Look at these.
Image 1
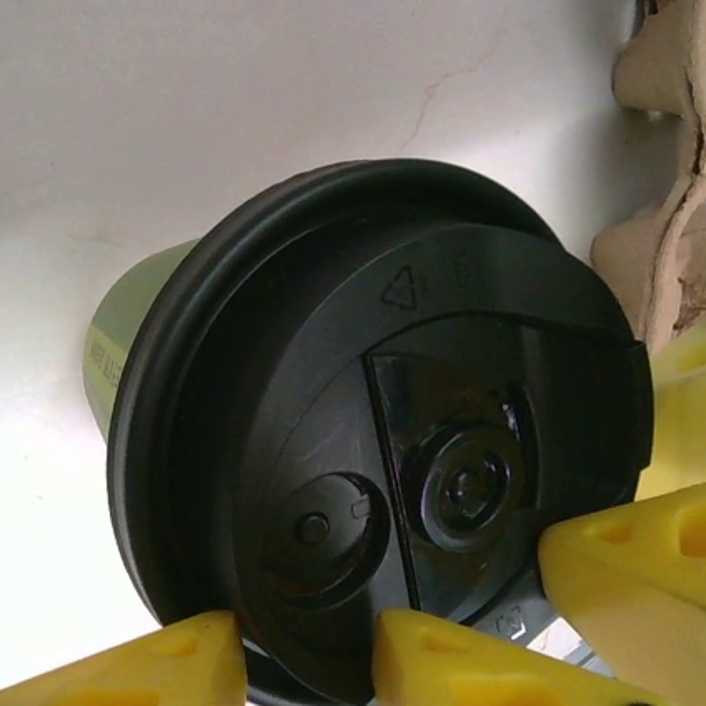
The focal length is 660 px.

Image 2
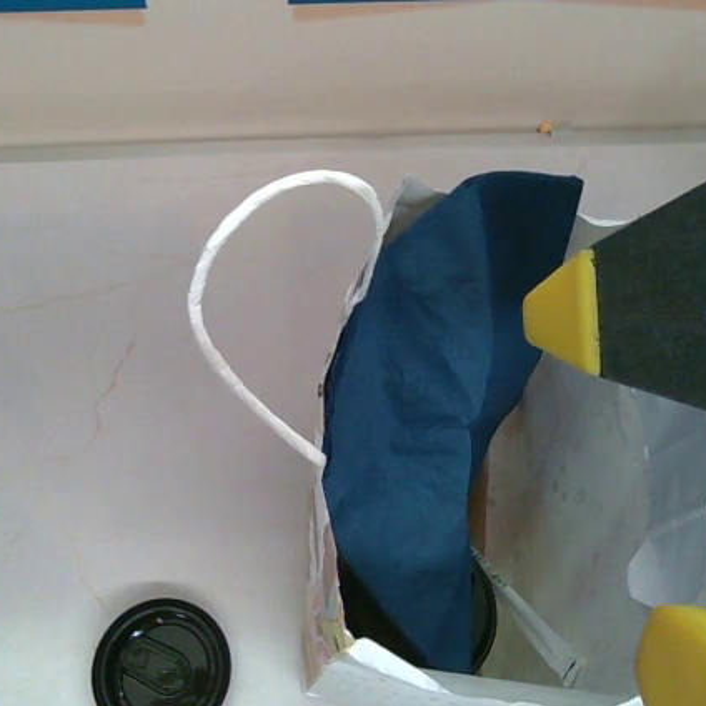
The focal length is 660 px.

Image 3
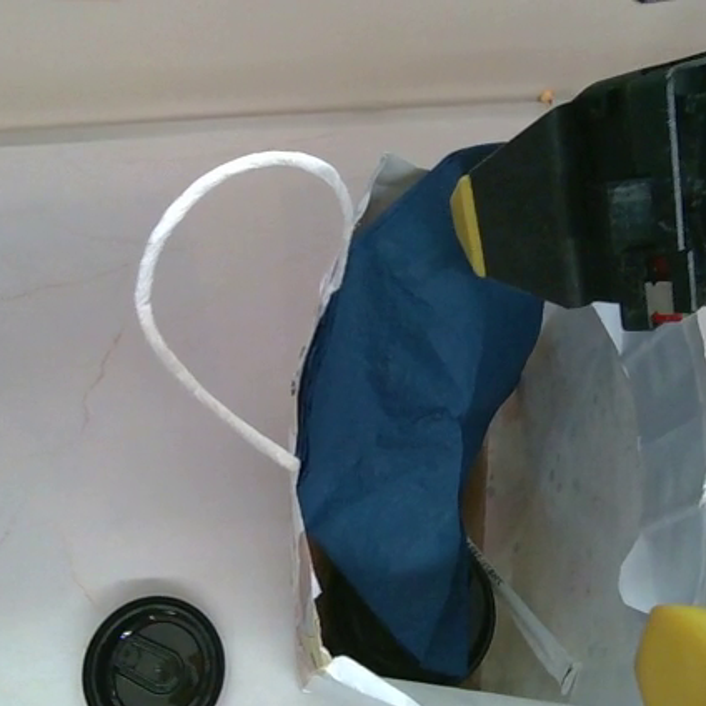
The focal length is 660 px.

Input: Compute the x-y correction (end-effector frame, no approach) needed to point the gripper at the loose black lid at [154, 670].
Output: left by 3.8in / down by 10.8in
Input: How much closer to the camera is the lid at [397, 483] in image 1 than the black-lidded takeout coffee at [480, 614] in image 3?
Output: 9.6in
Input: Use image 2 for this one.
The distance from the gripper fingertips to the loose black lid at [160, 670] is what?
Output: about 15.2in
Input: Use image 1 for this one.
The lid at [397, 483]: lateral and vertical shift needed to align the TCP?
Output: right by 0.4in / up by 1.0in
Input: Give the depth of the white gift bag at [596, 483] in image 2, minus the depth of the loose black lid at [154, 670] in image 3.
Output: -4.6in
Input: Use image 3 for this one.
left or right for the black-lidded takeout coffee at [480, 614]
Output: right
